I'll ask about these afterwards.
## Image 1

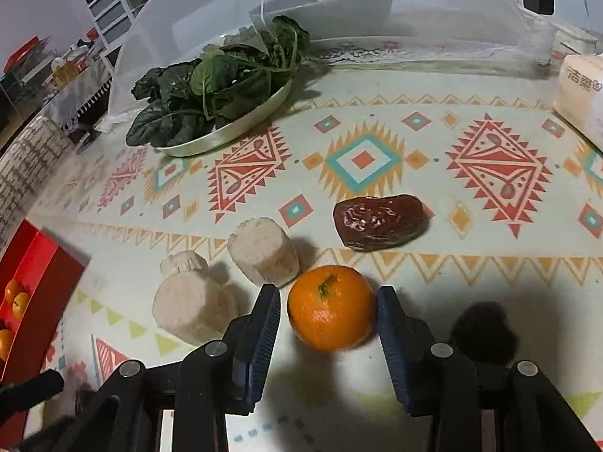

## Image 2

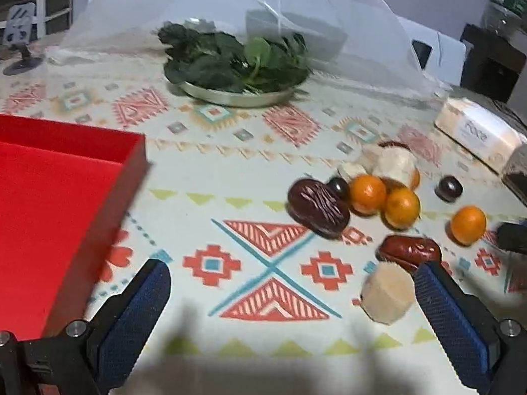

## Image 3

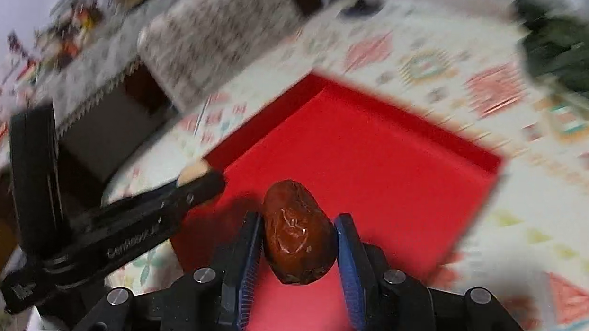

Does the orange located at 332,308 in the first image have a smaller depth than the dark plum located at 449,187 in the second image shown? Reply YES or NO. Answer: YES.
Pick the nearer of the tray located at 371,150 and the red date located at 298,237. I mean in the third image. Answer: The red date.
